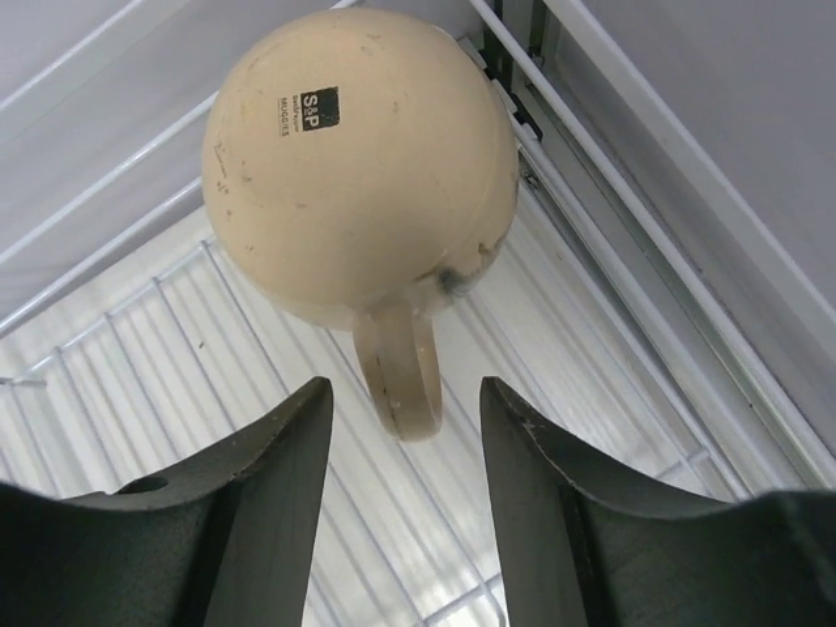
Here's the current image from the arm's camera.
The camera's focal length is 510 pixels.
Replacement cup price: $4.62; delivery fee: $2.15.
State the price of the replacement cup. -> The replacement cup costs $4.62.
How distant is the beige mug seen at (354,157) from the gripper fingertips in mm? Format: JSON -> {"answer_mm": 65}
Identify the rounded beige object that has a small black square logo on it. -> It is a mug, with its handle pointing towards the gripper.
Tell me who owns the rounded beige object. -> Can't tell from the photo.
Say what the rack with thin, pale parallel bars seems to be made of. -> The rack seems to be made of metal wire, likely with a white coating.
